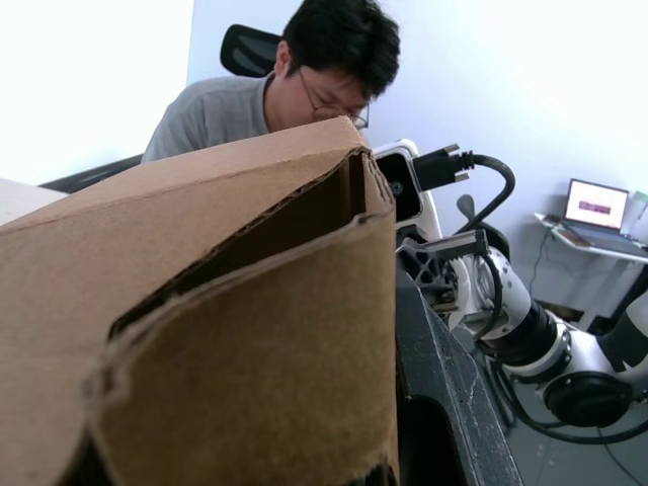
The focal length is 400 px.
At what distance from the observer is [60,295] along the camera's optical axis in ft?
0.20

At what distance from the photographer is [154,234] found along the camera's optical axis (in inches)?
2.46

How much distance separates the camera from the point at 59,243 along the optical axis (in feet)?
0.23

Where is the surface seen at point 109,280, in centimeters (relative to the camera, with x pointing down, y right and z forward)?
(0.6, -3.3, 6.1)

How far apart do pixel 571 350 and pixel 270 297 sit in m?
0.36

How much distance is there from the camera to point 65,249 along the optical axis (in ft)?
0.22

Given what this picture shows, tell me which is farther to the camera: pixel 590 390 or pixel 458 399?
pixel 590 390

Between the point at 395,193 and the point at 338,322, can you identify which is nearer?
the point at 338,322

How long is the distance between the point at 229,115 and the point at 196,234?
2.788ft

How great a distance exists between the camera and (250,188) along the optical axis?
0.07 m

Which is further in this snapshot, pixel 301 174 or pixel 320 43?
pixel 320 43

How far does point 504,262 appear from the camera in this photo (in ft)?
1.02

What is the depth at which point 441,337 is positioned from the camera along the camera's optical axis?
70 mm

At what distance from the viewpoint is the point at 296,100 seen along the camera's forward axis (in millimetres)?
789

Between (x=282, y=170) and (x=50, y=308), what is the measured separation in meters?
0.04

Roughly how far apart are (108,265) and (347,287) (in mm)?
37

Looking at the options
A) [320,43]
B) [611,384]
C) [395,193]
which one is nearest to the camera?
[395,193]

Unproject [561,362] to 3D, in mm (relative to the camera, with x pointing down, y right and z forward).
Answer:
(101, 200, 331)

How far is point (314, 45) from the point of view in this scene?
708mm

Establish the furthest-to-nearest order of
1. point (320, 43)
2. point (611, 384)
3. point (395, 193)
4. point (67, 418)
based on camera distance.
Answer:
point (320, 43) > point (611, 384) > point (395, 193) > point (67, 418)

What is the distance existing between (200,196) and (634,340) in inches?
14.84

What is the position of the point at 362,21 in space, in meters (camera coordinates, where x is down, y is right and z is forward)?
(-0.382, 0.068, 0.682)

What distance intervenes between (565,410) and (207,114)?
801mm
